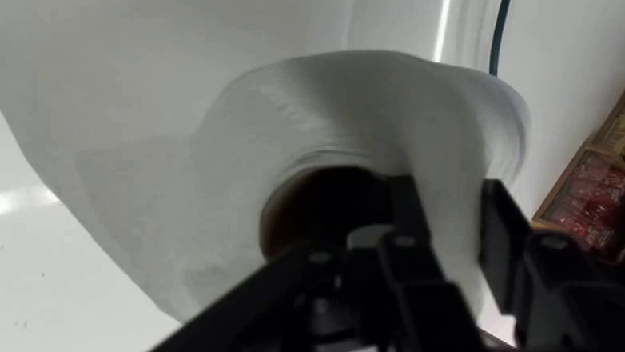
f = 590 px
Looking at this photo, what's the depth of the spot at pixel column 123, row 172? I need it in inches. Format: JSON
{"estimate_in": 13.7}
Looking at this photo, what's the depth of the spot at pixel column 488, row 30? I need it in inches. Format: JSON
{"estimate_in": 23.0}
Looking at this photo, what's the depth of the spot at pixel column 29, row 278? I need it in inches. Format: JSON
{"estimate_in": 13.4}
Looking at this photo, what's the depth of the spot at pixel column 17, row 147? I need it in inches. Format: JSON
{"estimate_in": 12.1}
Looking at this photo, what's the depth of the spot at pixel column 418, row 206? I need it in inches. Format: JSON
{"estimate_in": 5.7}
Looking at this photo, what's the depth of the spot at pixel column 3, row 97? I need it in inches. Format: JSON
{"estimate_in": 11.5}
